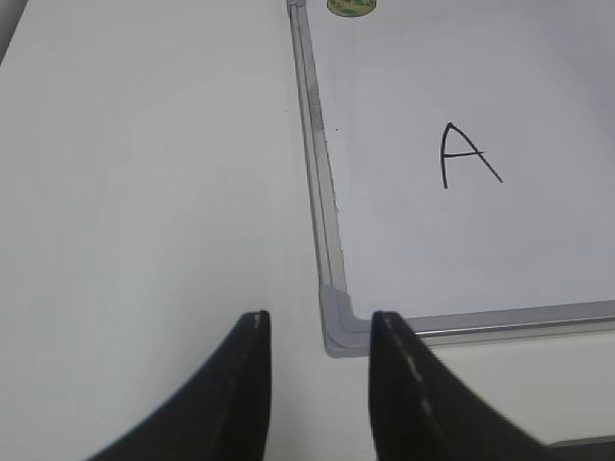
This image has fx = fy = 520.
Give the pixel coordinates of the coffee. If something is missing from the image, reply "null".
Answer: null
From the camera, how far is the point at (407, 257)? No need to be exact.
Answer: 390 mm
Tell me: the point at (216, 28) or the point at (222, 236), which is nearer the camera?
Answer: The point at (222, 236)
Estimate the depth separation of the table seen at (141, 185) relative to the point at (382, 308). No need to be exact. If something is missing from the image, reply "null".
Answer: 77 mm
